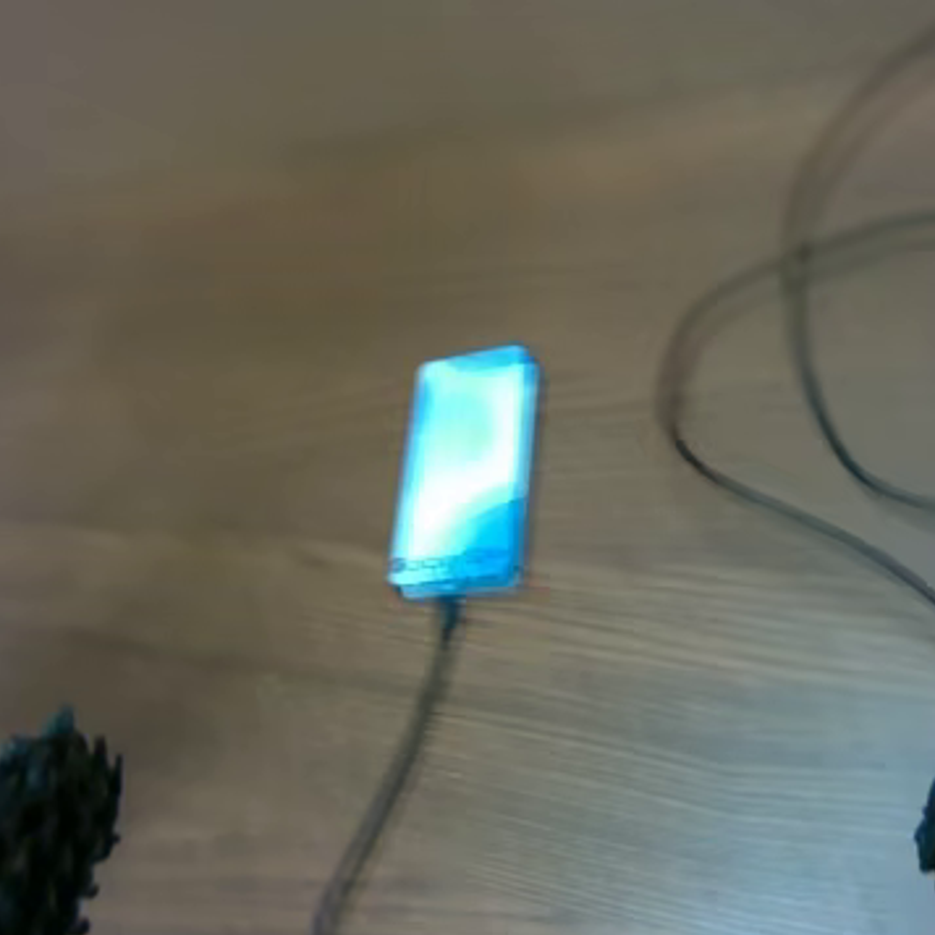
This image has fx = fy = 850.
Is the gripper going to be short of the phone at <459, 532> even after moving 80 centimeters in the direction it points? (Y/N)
N.

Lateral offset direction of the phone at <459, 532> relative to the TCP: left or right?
I'm going with left.

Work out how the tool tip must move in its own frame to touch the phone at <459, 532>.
It's 4.8 centimeters left, 15.7 centimeters down and 34.1 centimeters forward in the gripper's frame.

